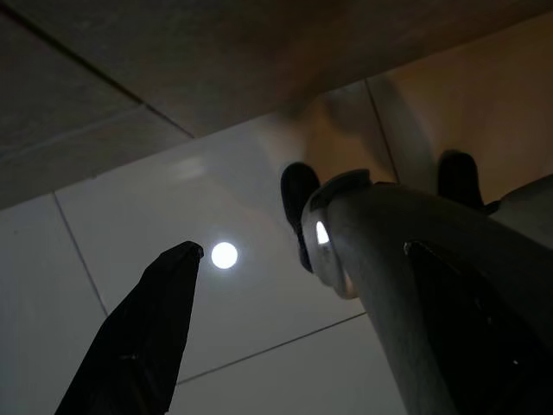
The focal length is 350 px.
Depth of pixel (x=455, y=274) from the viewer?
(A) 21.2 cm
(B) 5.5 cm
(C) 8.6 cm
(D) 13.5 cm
C
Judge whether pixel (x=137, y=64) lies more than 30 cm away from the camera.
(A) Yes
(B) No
B
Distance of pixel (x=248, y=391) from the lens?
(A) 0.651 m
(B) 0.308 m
A
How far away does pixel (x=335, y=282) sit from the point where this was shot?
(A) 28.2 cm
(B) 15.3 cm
A
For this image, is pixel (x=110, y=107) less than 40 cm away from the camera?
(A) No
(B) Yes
B
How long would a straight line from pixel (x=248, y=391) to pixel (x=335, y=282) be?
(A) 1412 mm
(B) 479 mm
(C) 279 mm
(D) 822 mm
B
